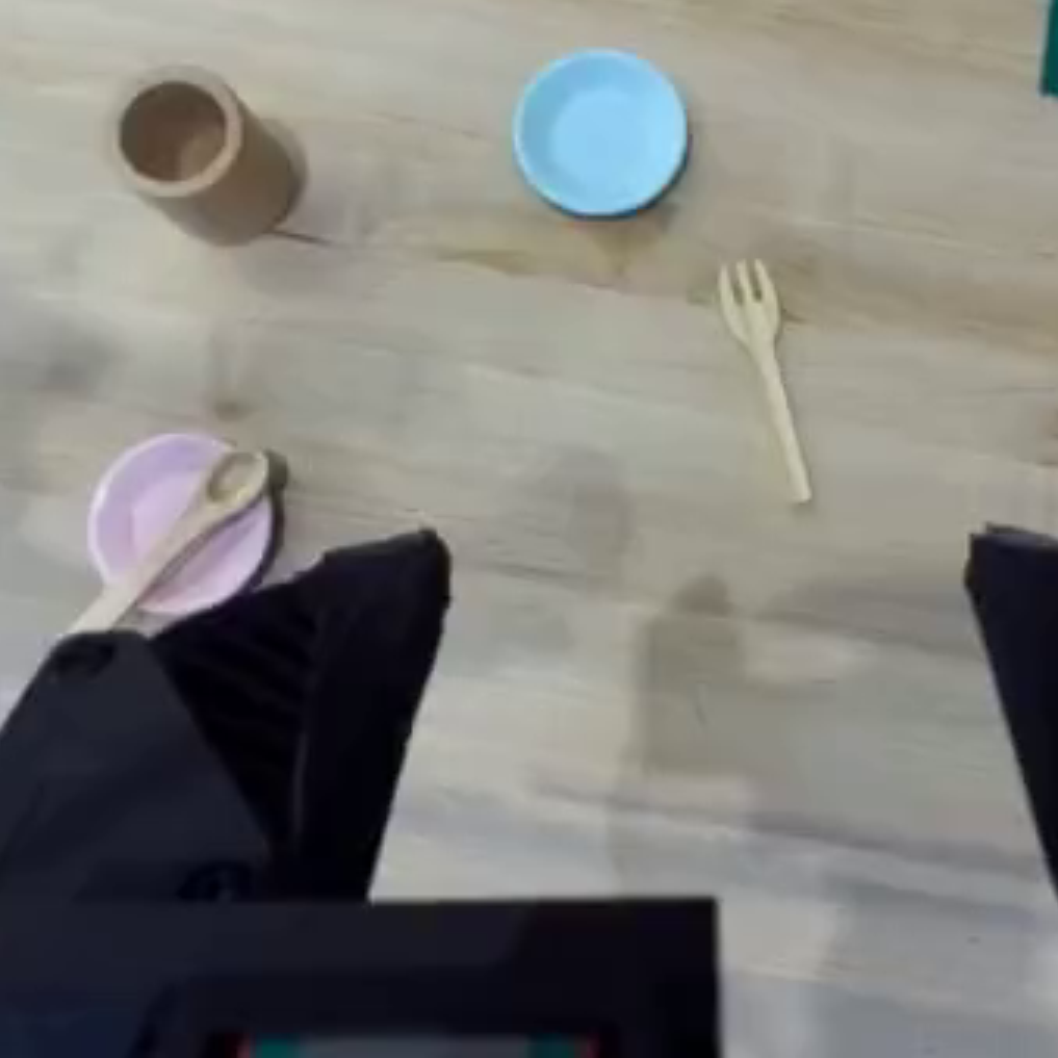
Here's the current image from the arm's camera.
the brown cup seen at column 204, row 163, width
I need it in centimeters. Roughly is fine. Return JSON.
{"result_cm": 5}
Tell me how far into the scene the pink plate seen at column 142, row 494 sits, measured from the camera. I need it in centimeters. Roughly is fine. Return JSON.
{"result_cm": 50}
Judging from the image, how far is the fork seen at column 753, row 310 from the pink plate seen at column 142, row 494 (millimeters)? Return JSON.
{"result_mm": 283}
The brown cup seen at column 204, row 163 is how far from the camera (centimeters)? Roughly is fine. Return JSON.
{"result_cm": 51}
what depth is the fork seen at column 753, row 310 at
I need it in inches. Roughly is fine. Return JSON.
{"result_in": 20}
